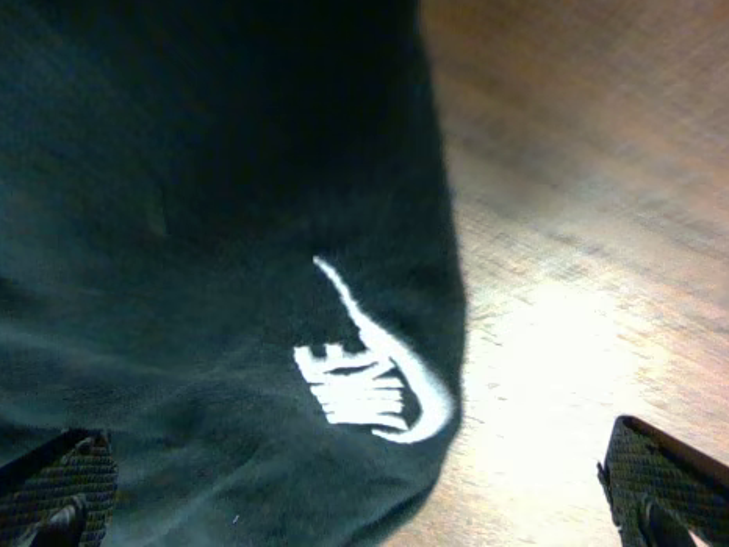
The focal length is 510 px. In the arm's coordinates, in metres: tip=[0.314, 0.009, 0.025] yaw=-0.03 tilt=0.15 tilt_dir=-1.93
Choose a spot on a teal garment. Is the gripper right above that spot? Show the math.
Teal garment: at (149, 146)
Spot straight below the gripper: (369, 322)
Error right in the image ≈ -0.044 m
Error up in the image ≈ 0.044 m
Image right, in the arm's axes = (cos(yaw), sin(yaw)) = (cos(-0.03), sin(-0.03)) = (1.000, -0.030)
Image up, in the arm's axes = (-sin(yaw), cos(yaw)) = (0.030, 1.000)
Move = error right × image right + error up × image up = -0.044 × (1.000, -0.030) + 0.044 × (0.030, 1.000) = (-0.043, 0.045) m
Target = tip + move = (0.314, 0.009) + (-0.043, 0.045) = (0.271, 0.054) m
Distance to move = √((-0.043)² + 0.045²) = 0.062 m
Lined up (within 0.02 m)? 0.062 ≥ 0.02, so no
